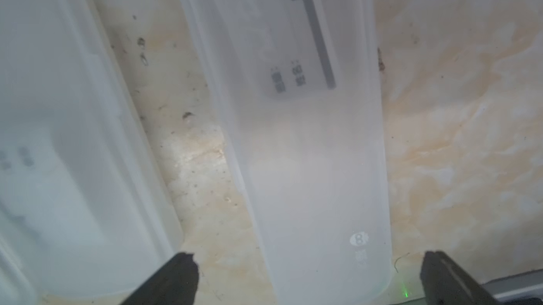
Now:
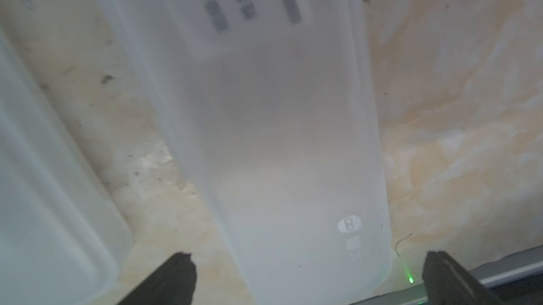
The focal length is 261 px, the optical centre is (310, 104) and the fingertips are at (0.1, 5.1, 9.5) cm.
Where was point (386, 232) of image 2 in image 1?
[387, 248]
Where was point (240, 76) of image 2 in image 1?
[285, 120]
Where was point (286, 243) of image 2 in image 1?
[304, 252]
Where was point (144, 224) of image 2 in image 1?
[193, 227]
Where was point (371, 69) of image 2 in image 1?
[382, 118]
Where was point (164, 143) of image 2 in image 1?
[222, 163]
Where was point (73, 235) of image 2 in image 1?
[149, 230]
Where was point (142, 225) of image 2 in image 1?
[192, 227]
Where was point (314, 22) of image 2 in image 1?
[345, 88]
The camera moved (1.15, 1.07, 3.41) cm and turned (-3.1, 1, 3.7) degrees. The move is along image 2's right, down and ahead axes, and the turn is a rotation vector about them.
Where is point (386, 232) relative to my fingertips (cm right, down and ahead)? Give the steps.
Same point in image 1: (387, 248)
Lens distortion: small
Without the rotation = (387, 248) rotated by (3.1, -1, -3.7) degrees = (388, 225)
Disparity in y = 225 − 232 = -7 px, too small to triangulate
Depth by eye ≈ 15.1 cm
Right of the camera ≈ 4.4 cm
Down from the camera ≈ 6.9 cm
From the fingertips = (right, down, depth) − fingertips = (4.4, 6.9, 15.1) − (0.1, 5.1, 9.5) = (4.3, 1.8, 5.6) cm
Between the fingers? no
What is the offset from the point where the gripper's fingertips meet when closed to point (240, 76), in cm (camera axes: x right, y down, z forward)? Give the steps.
Same point in image 1: (285, 120)
Lens distortion: small
Without the rotation = (285, 120) rotated by (3.1, -1, -3.7) degrees = (281, 108)
Disparity in x = 281 − 240 = 41 px
Pixels from centre = 281 − 310 = -29 px
Depth = (focal length × move right − pixels from centre × move ahead) / disparity = (261 × 1.15 − (-29) × 3.41) / 41 = (300.15 − (-98.89)) / 41 = 399.04 / 41 = 9.7 cm
Right of the camera = (x − centre x) × depth / focal length = (240 − 310) × 9.7 / 261 = -2.6 cm
Down from the camera = (y − centre y) × depth / focal length = (76 − 104) × 9.7 / 261 = -1.0 cm
From the fingertips = (right, down, depth) − fingertips = (-2.6, -1.0, 9.7) − (0.1, 5.1, 9.5) = (-2.7, -6.1, 0.2) cm
Between the fingers? no
